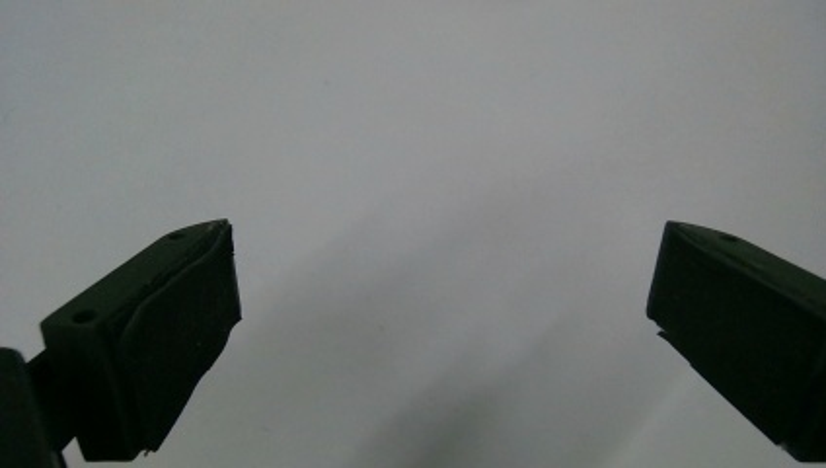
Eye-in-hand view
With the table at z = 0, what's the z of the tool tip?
2.2 inches
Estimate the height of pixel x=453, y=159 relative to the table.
0.0 inches
